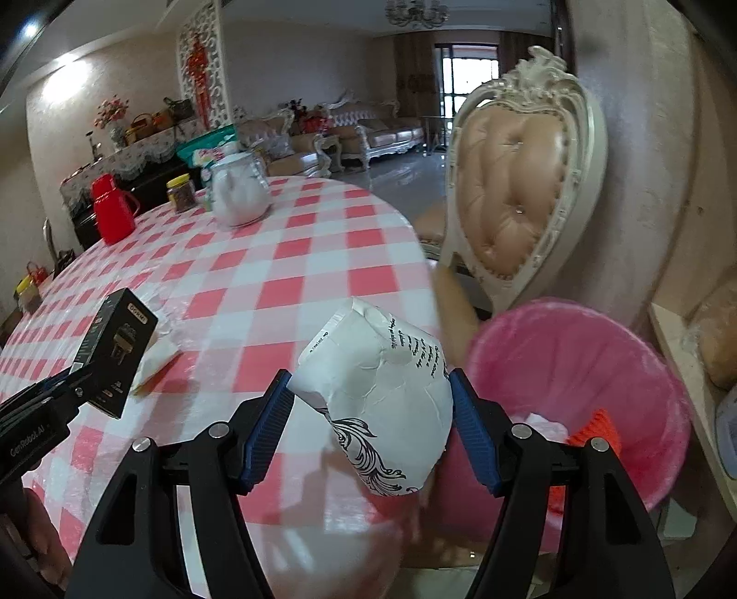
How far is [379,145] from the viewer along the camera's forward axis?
145.22 inches

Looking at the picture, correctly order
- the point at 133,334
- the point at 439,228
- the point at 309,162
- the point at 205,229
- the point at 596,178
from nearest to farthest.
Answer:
the point at 133,334 → the point at 596,178 → the point at 205,229 → the point at 439,228 → the point at 309,162

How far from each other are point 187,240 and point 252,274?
0.948ft

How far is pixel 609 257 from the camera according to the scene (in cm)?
29.6

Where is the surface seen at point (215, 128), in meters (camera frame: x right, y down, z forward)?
(-1.433, -1.617, 1.948)

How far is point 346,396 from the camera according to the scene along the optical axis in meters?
0.090

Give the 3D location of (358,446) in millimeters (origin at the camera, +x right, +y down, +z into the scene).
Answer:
(-5, 49, 89)

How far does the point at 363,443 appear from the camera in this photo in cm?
8.9

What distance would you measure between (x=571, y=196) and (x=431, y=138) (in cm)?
537.4

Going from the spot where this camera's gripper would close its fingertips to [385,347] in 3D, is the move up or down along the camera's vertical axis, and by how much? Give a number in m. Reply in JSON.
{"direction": "up", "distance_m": 0.021}

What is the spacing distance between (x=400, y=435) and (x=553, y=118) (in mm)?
545

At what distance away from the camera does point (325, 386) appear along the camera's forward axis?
8.9cm

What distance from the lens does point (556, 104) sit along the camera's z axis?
329 millimetres

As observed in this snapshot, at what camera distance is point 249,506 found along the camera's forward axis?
14.5cm

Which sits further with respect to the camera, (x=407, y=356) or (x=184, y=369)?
(x=184, y=369)

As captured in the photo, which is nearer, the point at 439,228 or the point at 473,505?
the point at 473,505

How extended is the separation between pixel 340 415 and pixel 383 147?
14.392 feet

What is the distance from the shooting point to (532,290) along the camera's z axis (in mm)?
442

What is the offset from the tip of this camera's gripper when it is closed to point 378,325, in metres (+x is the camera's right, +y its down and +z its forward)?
(0.002, -0.029, -0.025)

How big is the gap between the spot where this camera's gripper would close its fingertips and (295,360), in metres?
0.139

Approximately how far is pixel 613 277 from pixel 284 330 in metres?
0.419

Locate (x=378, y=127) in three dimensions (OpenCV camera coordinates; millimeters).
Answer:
(111, -2912, 4030)

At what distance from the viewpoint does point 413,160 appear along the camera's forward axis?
4.241m

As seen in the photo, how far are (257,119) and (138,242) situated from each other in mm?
3043

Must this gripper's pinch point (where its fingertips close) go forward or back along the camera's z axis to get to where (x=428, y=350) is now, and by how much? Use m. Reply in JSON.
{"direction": "back", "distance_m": 0.020}

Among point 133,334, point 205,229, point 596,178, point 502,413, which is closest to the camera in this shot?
point 502,413

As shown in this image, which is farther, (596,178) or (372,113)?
(372,113)
